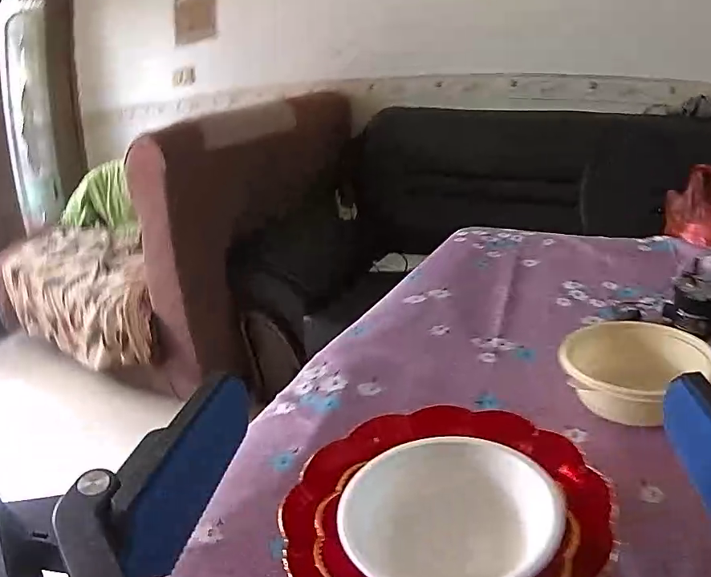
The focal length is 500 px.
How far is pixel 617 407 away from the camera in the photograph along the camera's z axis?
1.125 feet

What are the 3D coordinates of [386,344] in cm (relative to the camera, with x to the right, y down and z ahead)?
(3.2, 5.9, 52.3)

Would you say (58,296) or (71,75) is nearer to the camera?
(58,296)

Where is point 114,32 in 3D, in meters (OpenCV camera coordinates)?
(-1.565, -1.467, 2.475)

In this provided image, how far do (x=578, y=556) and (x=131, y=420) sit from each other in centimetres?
169.1

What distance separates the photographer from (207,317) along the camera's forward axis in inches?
57.75

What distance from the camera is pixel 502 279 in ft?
2.116

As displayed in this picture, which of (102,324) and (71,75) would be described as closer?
(102,324)

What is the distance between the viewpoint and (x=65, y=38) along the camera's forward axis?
2.519 m

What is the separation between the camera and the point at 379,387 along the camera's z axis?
45.6 cm

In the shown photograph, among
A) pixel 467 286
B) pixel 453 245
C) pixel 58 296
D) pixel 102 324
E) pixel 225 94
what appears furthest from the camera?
pixel 225 94

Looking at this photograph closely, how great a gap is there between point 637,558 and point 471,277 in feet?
1.474

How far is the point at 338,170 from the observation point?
186.5 centimetres

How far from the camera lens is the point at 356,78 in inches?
75.74

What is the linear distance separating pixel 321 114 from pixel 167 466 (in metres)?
1.820

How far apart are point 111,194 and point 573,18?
2.252 metres

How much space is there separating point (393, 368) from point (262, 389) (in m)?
1.254

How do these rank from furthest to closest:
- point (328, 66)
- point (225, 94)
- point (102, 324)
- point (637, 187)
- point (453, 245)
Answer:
point (225, 94) → point (328, 66) → point (102, 324) → point (637, 187) → point (453, 245)

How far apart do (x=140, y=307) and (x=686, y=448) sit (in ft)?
5.292

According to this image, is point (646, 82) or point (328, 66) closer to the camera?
point (646, 82)

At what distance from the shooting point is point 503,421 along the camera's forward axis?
0.347 metres

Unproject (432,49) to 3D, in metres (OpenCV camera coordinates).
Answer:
(0.270, -0.919, 1.727)

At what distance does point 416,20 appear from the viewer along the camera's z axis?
1704 millimetres
